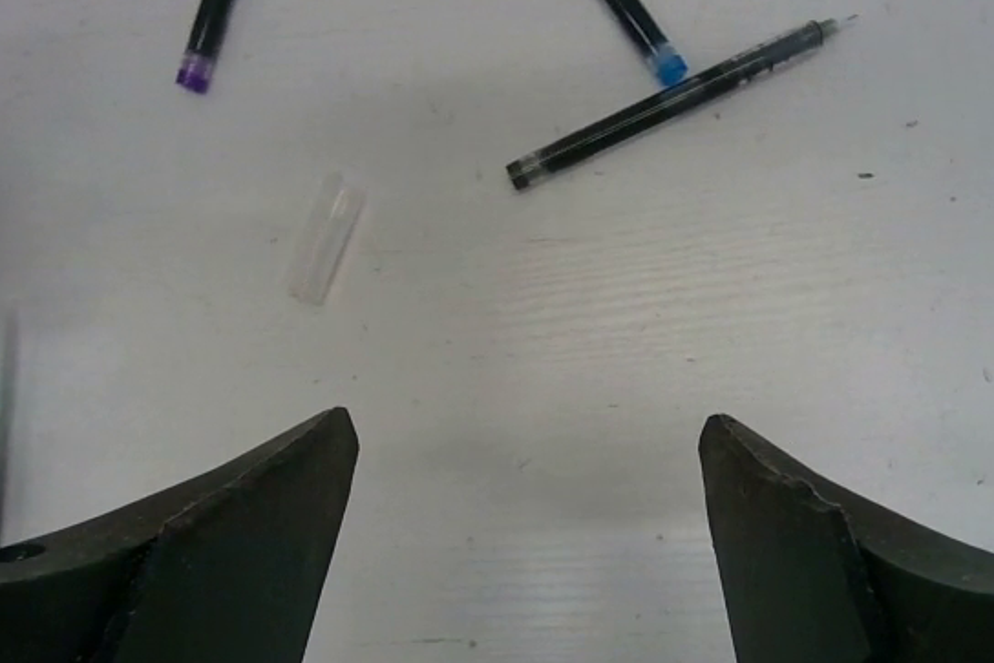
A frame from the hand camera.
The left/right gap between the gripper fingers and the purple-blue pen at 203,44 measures 12.0 cm left.
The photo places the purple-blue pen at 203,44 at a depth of 25.1 cm.
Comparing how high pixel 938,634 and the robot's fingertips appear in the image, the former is lower.
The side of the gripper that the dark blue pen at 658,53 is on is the right.
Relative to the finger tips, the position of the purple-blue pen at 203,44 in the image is higher.
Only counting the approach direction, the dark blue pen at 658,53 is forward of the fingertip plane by 14.2 cm.
